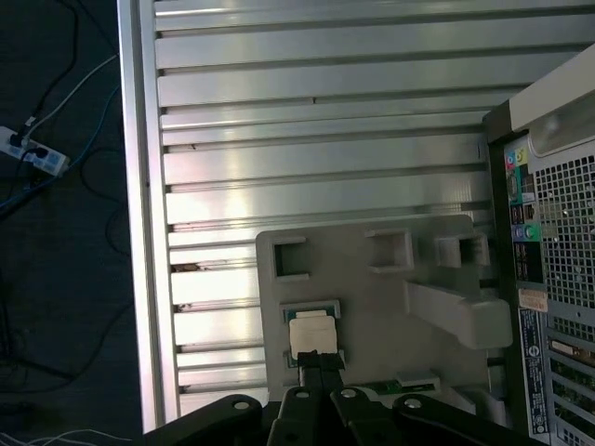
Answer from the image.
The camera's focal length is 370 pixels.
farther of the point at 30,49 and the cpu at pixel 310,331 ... the point at 30,49
